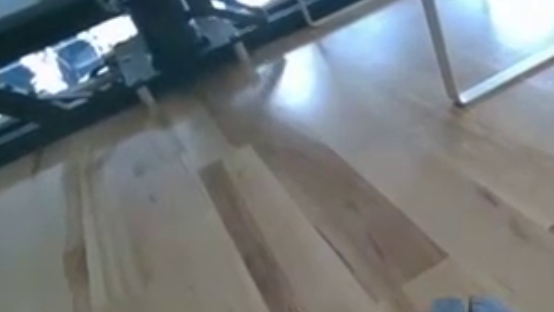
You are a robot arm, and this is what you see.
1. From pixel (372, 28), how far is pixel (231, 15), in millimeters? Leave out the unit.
173
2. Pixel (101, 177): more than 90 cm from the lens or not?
no
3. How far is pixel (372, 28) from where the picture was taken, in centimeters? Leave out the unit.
61.2
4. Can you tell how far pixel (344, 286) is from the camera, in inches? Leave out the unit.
11.7
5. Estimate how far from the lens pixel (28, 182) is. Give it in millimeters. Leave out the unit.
598
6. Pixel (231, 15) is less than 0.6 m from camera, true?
no
